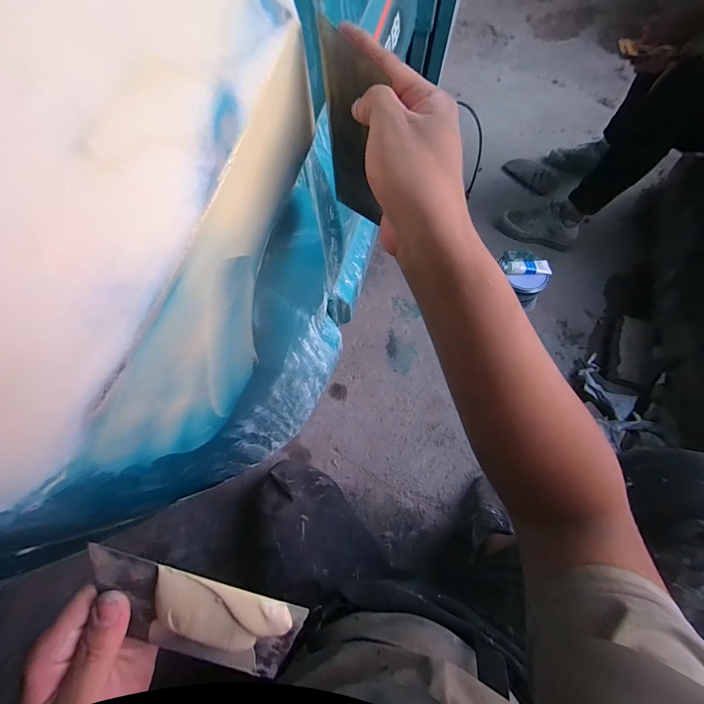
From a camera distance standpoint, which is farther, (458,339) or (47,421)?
(458,339)

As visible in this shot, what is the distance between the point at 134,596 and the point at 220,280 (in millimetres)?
217

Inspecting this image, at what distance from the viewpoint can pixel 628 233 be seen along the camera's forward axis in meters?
1.509

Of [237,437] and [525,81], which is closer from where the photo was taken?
[237,437]

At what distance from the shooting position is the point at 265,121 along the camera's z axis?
221mm

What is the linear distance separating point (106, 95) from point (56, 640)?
30.5 centimetres

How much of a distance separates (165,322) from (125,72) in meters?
0.113

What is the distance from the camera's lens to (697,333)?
953 millimetres

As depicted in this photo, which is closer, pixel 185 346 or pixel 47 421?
pixel 47 421

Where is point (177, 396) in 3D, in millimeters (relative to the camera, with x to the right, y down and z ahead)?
(-118, 30, 220)

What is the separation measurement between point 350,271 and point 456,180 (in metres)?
0.482

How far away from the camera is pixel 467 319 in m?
0.221

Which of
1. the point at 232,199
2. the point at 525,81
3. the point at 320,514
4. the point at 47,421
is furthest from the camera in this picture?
the point at 525,81

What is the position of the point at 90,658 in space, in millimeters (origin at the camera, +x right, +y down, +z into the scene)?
(-161, 189, 202)

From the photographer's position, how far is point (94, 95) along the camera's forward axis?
130 mm

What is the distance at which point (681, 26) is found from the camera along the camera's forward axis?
0.954 meters

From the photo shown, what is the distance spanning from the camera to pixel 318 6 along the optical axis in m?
0.275

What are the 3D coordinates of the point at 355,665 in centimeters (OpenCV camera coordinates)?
(0.3, 33.4, 34.9)

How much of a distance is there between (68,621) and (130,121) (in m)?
0.292

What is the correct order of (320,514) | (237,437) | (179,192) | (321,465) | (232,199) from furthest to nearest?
(321,465), (320,514), (237,437), (232,199), (179,192)

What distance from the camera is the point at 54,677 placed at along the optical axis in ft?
0.659

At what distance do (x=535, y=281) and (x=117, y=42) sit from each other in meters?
1.106

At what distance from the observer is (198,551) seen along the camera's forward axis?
2.826ft
